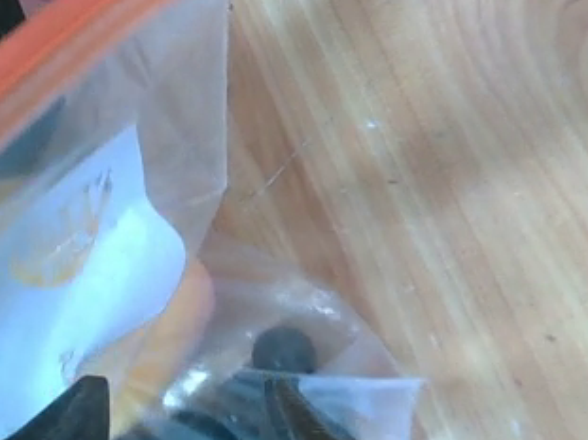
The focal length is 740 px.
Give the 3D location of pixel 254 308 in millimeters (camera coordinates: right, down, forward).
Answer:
(-12, 27, 221)

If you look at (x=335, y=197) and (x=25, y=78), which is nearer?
(x=25, y=78)

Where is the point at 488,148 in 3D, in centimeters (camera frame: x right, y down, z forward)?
(5.2, -1.9, 20.9)

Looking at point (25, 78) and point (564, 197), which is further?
point (564, 197)

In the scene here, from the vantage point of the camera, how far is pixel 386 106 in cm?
21.8

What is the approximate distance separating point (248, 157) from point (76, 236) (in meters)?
0.09

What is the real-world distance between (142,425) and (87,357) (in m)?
0.04

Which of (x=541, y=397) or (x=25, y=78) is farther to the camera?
(x=541, y=397)

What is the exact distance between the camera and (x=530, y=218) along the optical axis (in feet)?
0.67

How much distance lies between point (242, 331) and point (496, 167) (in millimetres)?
84

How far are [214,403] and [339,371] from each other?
0.04 metres

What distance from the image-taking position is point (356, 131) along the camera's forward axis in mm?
220

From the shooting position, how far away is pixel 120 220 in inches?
5.99

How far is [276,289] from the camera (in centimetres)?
22.4

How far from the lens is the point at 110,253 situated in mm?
153

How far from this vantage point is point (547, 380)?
0.667ft

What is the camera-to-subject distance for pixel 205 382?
199mm

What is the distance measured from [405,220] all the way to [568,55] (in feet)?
0.19

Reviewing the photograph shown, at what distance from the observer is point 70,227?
14.3 centimetres

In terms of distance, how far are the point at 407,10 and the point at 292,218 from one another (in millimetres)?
66

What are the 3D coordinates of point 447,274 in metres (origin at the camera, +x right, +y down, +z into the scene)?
(0.043, 0.016, 0.212)
